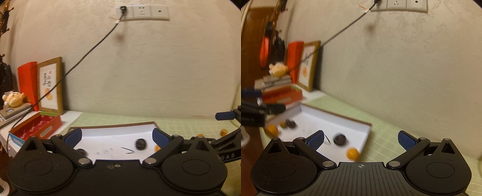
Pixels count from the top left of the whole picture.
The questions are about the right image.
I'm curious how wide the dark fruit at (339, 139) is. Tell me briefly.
Something like 41 mm.
